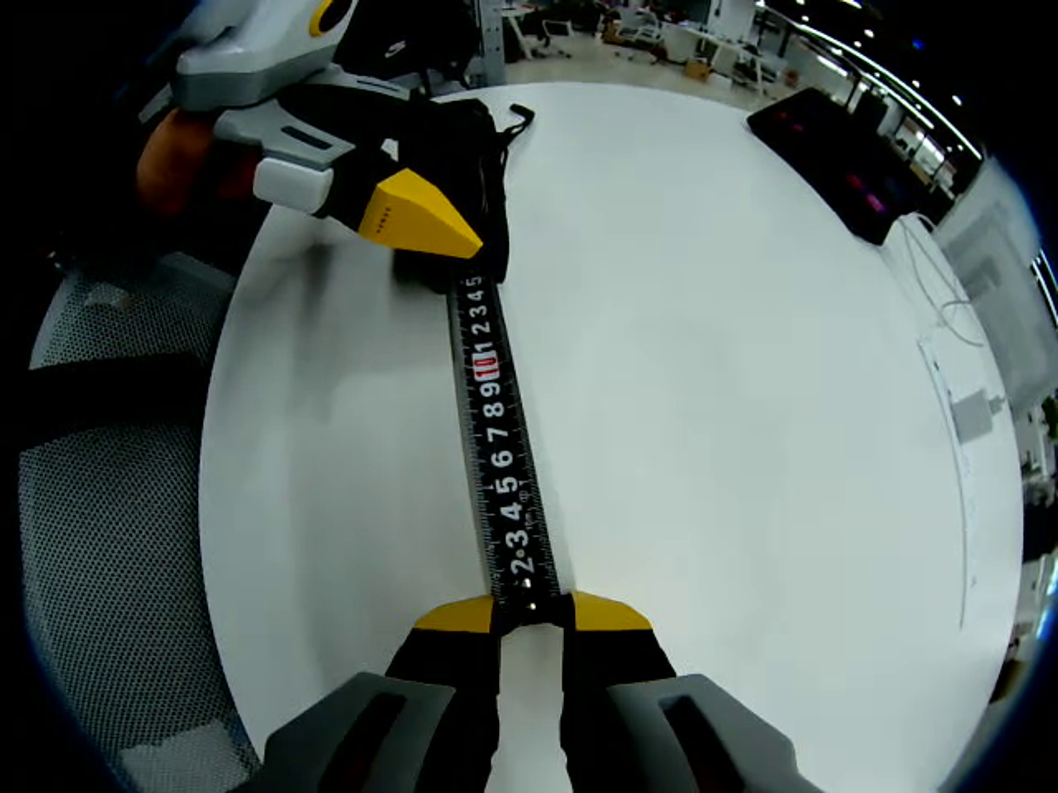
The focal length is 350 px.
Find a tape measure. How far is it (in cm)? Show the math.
Location: (505, 491)
Opposite edges: (466, 457), (529, 444)
Size in the image = sqrt((529 - 466)^2 + (457 - 444)^2) = 64 px
Physical size: about 2.3 cm
Distance = focal length * physical size / size in the image = 350 * 2.3 / 64 = 12.6 cm
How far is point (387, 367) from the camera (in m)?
0.159
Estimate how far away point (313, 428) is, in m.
0.150
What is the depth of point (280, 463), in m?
0.145
